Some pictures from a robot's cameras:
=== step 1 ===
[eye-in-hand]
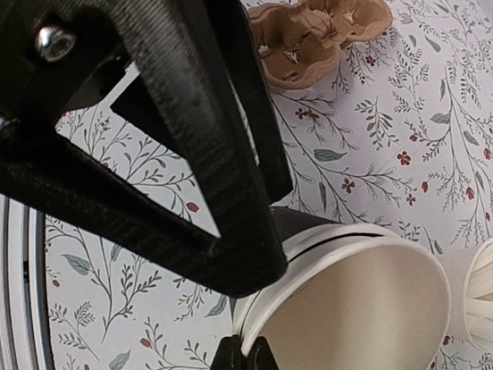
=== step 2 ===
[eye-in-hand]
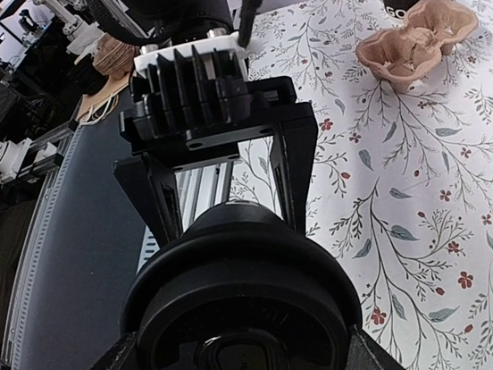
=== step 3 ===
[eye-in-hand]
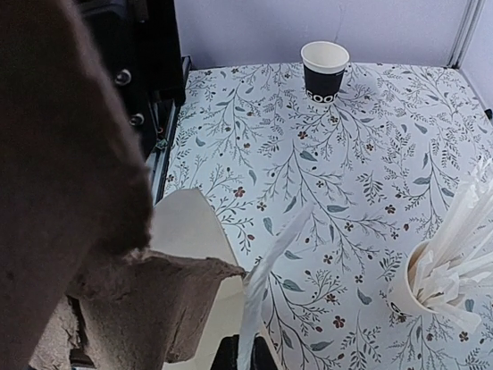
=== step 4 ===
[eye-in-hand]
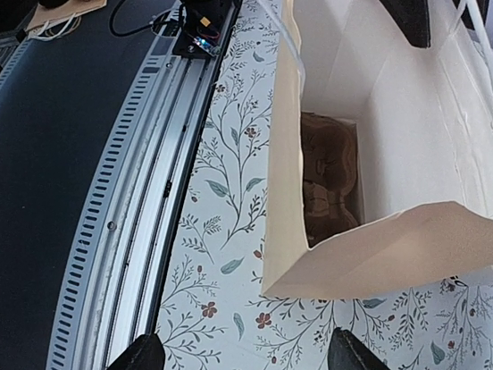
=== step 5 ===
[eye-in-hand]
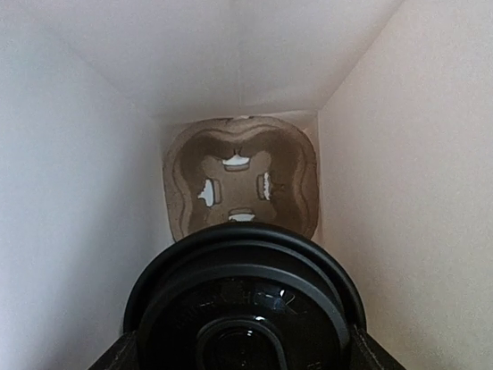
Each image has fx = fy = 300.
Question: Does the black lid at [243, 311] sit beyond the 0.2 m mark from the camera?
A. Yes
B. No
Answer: B

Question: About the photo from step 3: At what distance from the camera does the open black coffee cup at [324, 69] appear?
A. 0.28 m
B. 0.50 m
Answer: B

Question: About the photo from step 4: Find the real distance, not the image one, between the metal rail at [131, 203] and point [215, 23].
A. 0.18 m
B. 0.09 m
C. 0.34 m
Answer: C

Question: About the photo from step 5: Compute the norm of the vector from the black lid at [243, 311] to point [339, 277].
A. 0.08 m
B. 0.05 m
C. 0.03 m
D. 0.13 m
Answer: C

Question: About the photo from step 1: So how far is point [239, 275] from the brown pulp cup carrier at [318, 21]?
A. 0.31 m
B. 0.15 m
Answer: A

